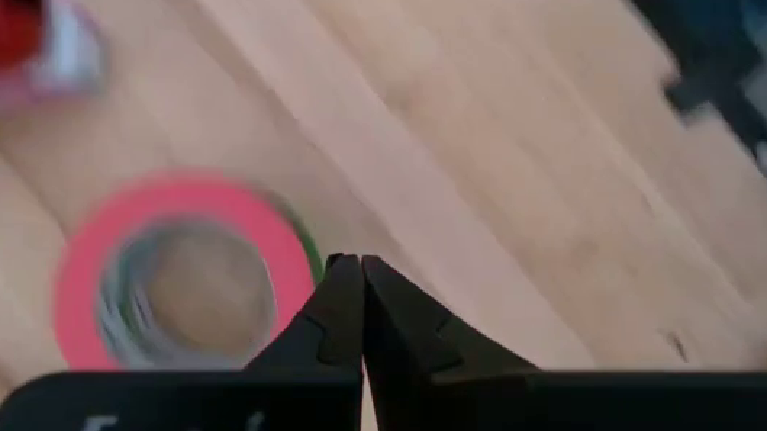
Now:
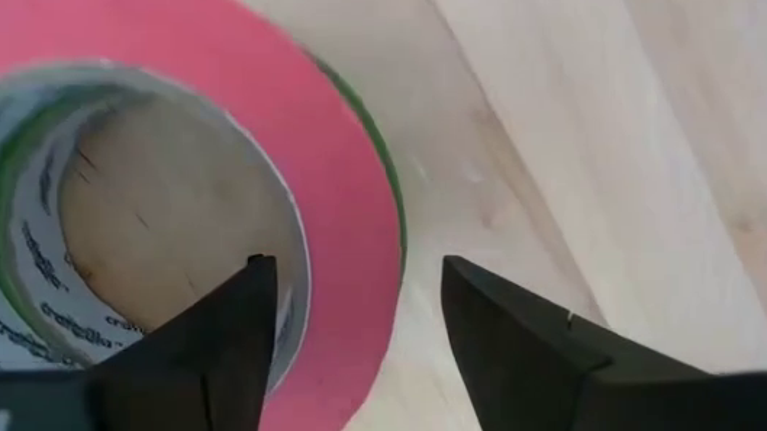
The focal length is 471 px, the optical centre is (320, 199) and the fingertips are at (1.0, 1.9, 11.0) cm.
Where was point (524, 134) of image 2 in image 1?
[392, 224]
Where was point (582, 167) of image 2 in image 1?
[428, 237]
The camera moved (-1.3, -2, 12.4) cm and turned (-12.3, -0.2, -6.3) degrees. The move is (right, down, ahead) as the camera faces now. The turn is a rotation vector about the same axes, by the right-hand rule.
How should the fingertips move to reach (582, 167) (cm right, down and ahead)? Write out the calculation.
Match in image 1: (428, 237)
Lens distortion: small
Corrected for the turn = (428, 237) rotated by (12.3, 0.2, 6.3) degrees = (431, 147)
Disparity in x = 431 - 582 = -151 px
Pixels from centre = 431 - 320 = 111 px
Depth = (focal length * move right - pixels from centre * move ahead) / disparity = (471 * (-1.3) - 111 * 12.4) / (-151) = (-612.3 - 1376.4) / (-151) = -1988.7 / (-151) = 13.2 cm
Right of the camera = (x - centre x) * depth / focal length = (582 - 320) * 13.2 / 471 = 7.3 cm
Down from the camera = (y - centre y) * depth / focal length = (167 - 199) * 13.2 / 471 = -0.9 cm
Offset = (right, down, depth) - fingertips = (7.3, -0.9, 13.2) - (1.0, 1.9, 11.0) = (6.3, -2.8, 2.2) cm
Would the fingertips close on that exact spot? no
